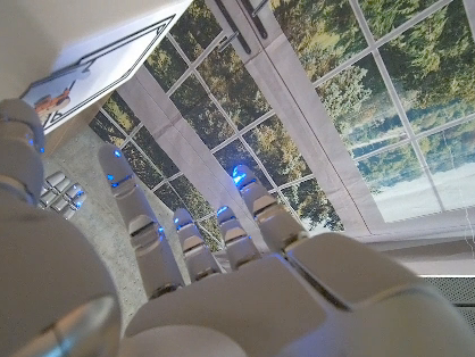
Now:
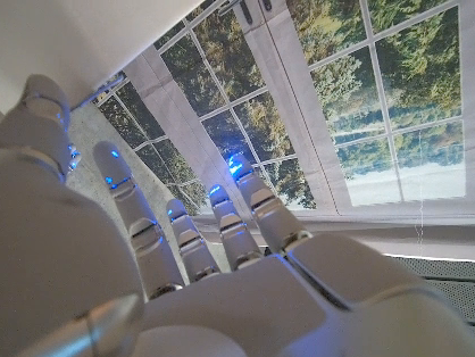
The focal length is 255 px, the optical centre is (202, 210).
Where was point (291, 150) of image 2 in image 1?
[307, 170]
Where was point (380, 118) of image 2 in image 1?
[398, 124]
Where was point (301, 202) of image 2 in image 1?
[327, 225]
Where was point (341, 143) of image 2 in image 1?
[360, 156]
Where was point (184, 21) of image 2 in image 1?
[186, 60]
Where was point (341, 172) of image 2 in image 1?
[366, 186]
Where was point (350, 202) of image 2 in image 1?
[382, 219]
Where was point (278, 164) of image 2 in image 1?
[296, 186]
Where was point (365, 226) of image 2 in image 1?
[404, 245]
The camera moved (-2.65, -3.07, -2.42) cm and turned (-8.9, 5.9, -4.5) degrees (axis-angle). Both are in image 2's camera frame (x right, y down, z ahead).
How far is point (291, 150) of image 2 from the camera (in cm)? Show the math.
In image 1: (307, 170)
Lens distortion: small, but non-square pixels can throw off triangulation
Estimated depth ≈ 71.5 cm
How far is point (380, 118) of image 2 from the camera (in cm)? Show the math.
In image 1: (398, 124)
Lens distortion: small, but non-square pixels can throw off triangulation
Estimated depth ≈ 56.0 cm
